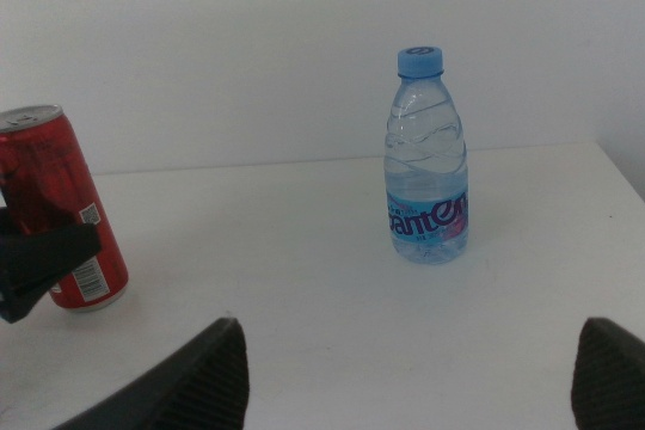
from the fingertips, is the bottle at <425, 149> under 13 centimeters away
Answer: Nope.
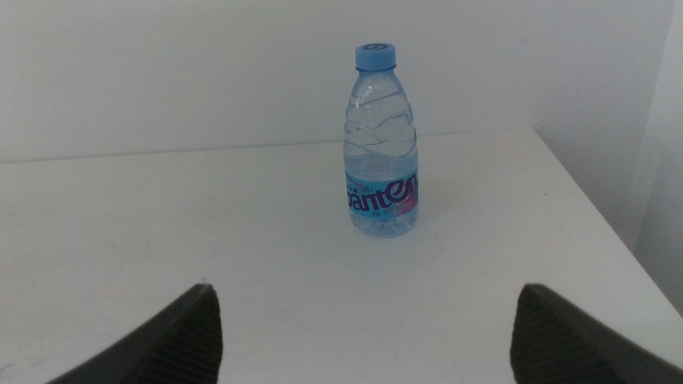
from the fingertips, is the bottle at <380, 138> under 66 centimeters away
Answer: Yep.
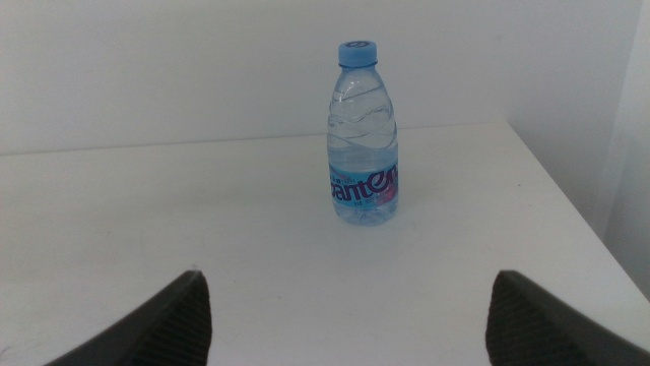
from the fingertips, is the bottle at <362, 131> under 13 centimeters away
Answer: Nope.
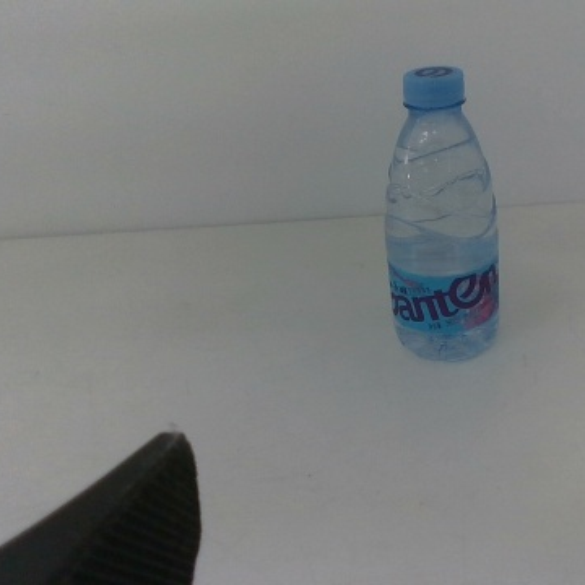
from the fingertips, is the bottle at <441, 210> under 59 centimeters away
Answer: Yep.
